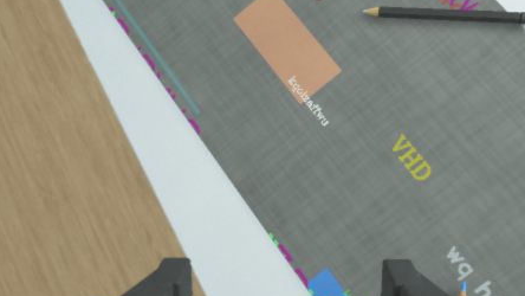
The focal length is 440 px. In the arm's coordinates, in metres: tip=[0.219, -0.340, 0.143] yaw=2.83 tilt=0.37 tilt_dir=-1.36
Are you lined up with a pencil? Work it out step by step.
Pencil: at (455, 14)
Where the gripper would land: (327, 227)
Offset right in the image ≈ 0.081 m
Offset up in the image ≈ 0.132 m
Image right, in the arm's axes = (cos(yaw), sin(yaw)) = (cos(2.83), sin(2.83)) = (-0.952, 0.307)
Image up, in the arm's axes = (-sin(yaw), cos(yaw)) = (-0.307, -0.952)
Move = offset right * image right + offset up * image up = 0.081 * (-0.952, 0.307) + 0.132 * (-0.307, -0.952) = (-0.118, -0.101) m
Target = tip + move = (0.219, -0.340) + (-0.118, -0.101) = (0.101, -0.441) m
Distance to move = sqrt((-0.118)^2 + (-0.101)^2) = 0.155 m
Lined up (within 0.02 m)? 0.155 >= 0.02, so no
